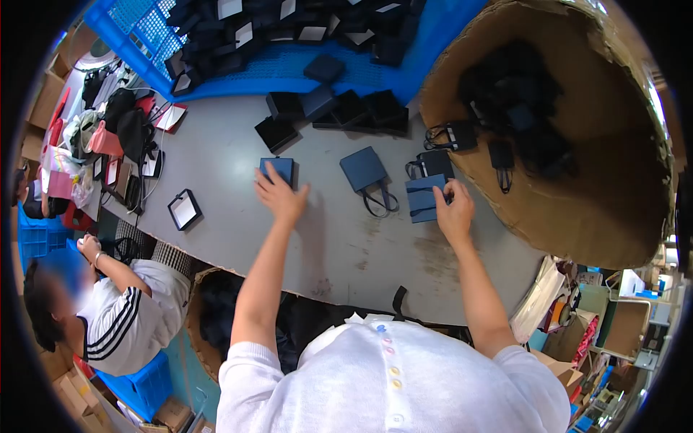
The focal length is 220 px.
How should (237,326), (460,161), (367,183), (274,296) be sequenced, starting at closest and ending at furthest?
(237,326), (274,296), (367,183), (460,161)

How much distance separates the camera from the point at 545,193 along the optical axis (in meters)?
0.67

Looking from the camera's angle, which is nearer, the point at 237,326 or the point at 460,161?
the point at 237,326

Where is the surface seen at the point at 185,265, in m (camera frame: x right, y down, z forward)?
(-0.652, 0.173, 0.662)

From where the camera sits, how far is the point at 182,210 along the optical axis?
0.49 m

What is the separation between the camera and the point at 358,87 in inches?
22.41

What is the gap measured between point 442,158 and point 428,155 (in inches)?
1.98

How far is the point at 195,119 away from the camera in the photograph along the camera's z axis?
500 mm

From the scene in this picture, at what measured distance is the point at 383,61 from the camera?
22.98 inches

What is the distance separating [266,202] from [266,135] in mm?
194

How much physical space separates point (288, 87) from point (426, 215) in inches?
19.68

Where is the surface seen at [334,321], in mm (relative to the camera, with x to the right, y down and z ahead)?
(-45, 213, 438)

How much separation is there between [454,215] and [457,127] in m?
0.37

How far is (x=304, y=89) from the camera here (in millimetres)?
521

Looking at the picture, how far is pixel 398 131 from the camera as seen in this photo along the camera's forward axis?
581 millimetres

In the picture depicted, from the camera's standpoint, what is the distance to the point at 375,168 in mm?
559

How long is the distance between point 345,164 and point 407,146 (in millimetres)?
194

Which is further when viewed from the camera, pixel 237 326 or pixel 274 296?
pixel 274 296

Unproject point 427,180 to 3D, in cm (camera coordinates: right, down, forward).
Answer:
(15.2, -8.5, 45.3)

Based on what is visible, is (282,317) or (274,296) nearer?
(274,296)

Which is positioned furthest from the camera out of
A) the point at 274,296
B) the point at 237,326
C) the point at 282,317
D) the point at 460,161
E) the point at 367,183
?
the point at 282,317

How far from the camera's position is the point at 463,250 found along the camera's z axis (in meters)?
0.38

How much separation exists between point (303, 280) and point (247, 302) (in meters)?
0.23
